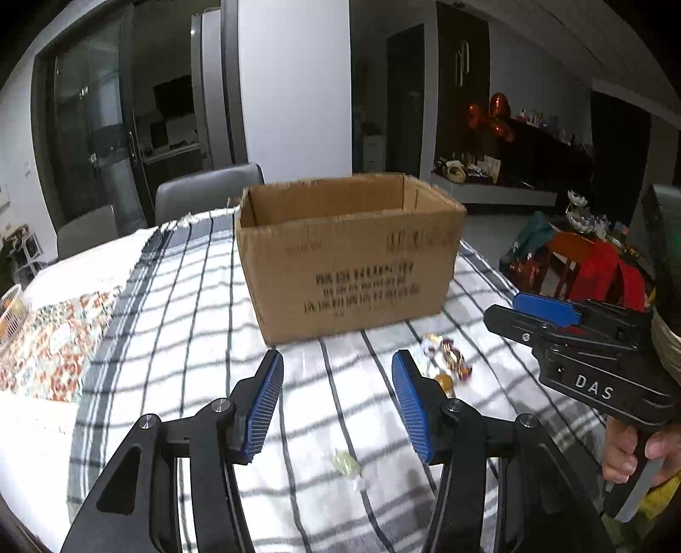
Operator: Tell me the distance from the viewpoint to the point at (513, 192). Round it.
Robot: 219 centimeters
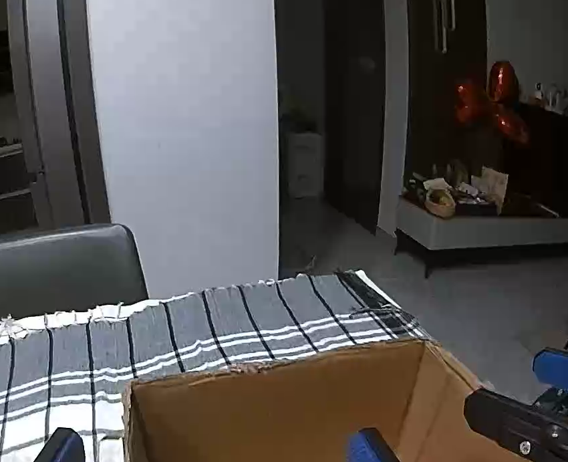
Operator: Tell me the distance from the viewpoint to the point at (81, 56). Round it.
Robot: 109 centimeters
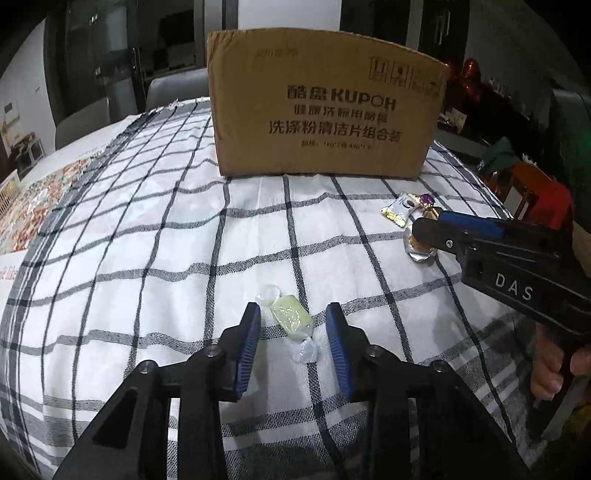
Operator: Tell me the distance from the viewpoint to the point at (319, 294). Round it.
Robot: 14 centimeters
